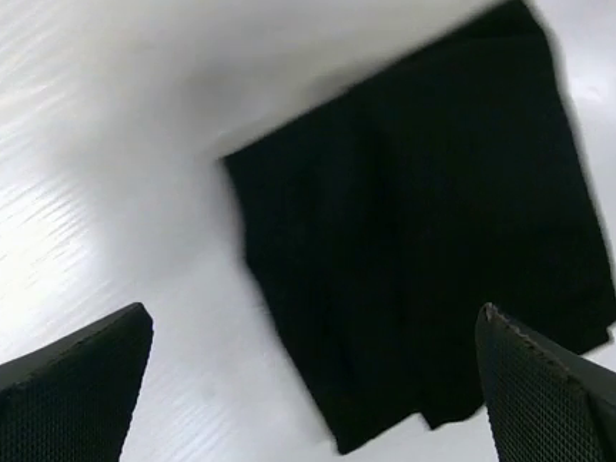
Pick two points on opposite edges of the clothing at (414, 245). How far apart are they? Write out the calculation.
Physical size ≈ 18.3 cm
Edge pixels: (273, 319), (578, 160)
Size in pixels = sqrt((578 - 273)^2 + (319 - 160)^2) = 344 px
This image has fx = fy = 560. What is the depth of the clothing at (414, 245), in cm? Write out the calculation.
Depth = focal length * physical size / size in pixels = 560 * 18.3 / 344 = 29.8 cm
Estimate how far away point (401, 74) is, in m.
0.259
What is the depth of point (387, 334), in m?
0.290
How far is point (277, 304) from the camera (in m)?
0.271
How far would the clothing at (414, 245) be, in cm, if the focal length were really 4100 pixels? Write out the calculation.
Depth = focal length * physical size / size in pixels = 4100 * 18.3 / 344 = 218.1 cm
